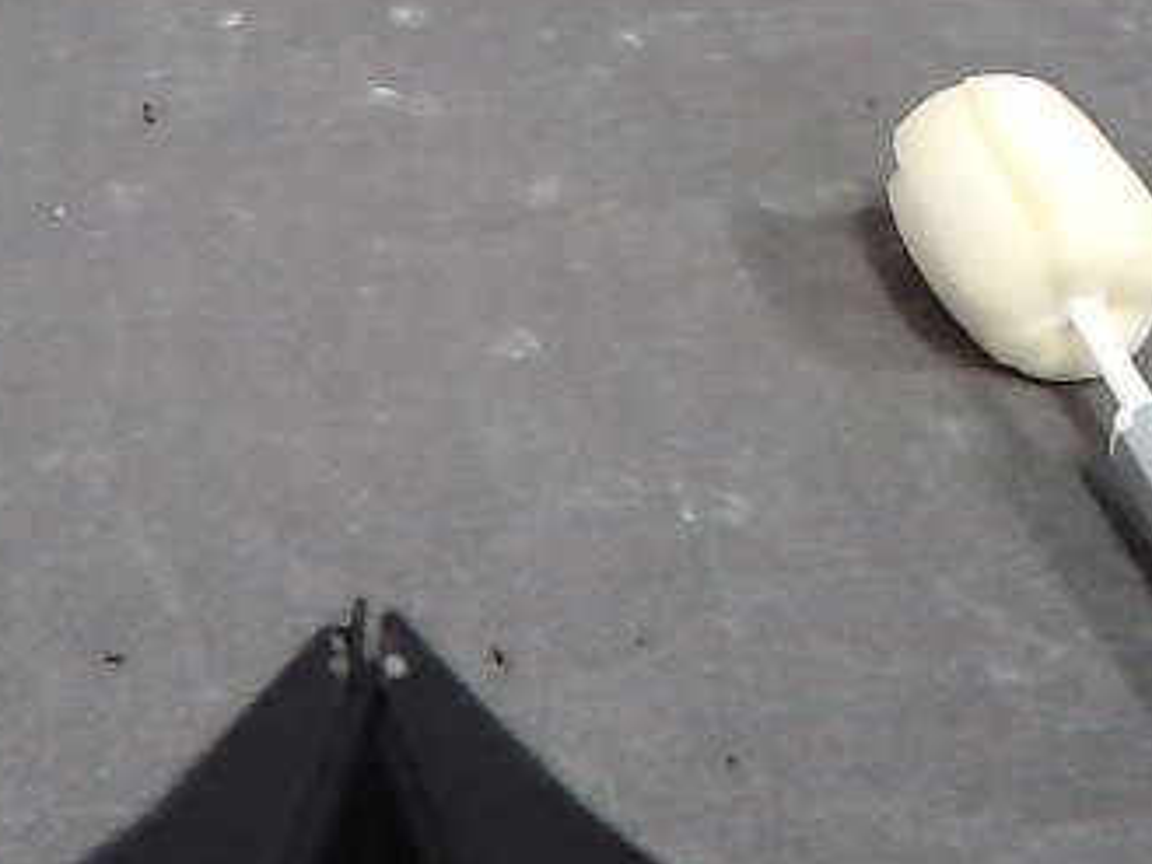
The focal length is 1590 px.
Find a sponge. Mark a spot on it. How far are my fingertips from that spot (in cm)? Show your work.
Where the fingertips would meet: at (365, 666), depth ~ 13.3 cm
Sponge: at (1020, 211), depth ~ 36.4 cm
Forward = object depth - fingertip depth = 36.4 - 13.3 = 23.1 cm
Right of the fingertips ~ 14.9 cm
Down from the fingertips ~ -5.8 cm
Straight-line distance = sqrt(forward**2 + right**2 + down**2) = sqrt(23.1**2 + 14.9**2 + (-5.8)**2) = 28.1 cm
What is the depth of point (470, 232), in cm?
43.6
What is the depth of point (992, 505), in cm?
34.0
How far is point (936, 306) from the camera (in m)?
0.409
